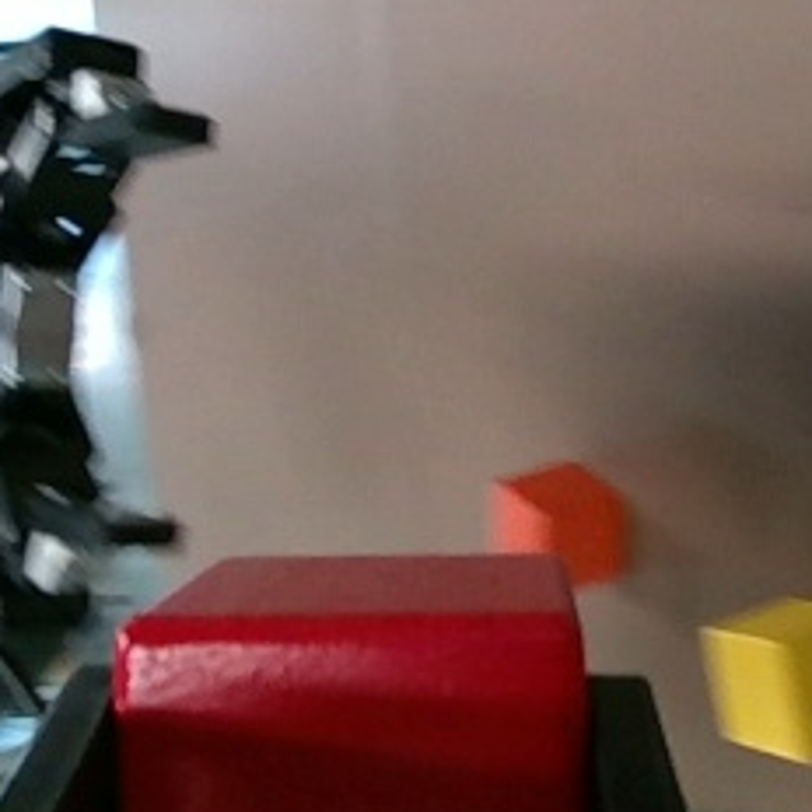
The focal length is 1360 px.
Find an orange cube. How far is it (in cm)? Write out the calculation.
Position in the image: (561, 526)
Opposite edges: (491, 525), (635, 525)
Size in pixels = 635 − 491 = 144 px
Physical size ≈ 7.6 cm
Distance = focal length × physical size ÷ size in pixels = 1360 × 7.6 ÷ 144 = 71.8 cm
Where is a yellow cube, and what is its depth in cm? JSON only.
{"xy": [799, 677], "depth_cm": 54.3}
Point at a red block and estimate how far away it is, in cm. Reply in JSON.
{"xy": [351, 810], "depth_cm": 13.9}
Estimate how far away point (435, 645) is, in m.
0.140
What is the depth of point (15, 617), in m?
0.349
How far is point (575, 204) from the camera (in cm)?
70.6
